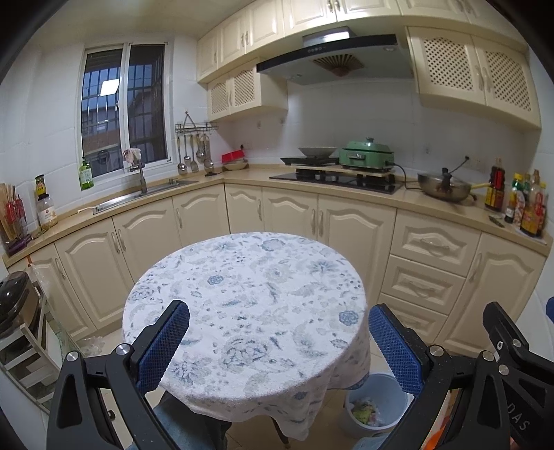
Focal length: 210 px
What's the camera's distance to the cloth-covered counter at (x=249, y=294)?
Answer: It's 46.1 centimeters away.
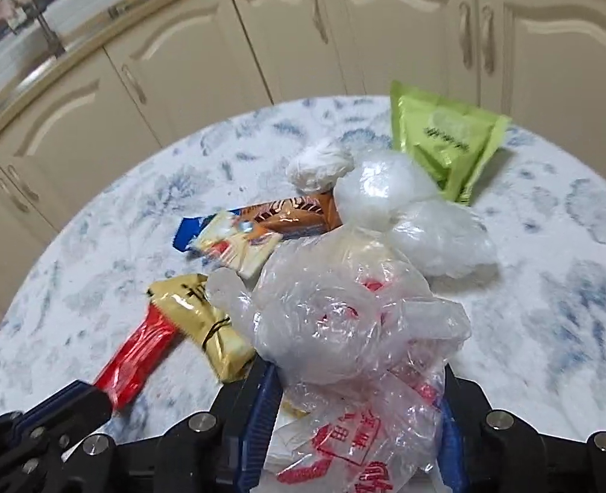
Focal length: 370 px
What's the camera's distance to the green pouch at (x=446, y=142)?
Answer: It's 19.1 centimeters away.
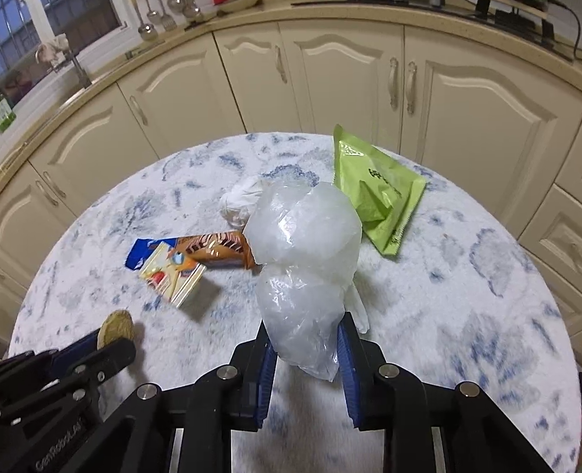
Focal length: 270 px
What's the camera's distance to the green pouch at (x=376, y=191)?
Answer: It's 15.1 centimeters away.
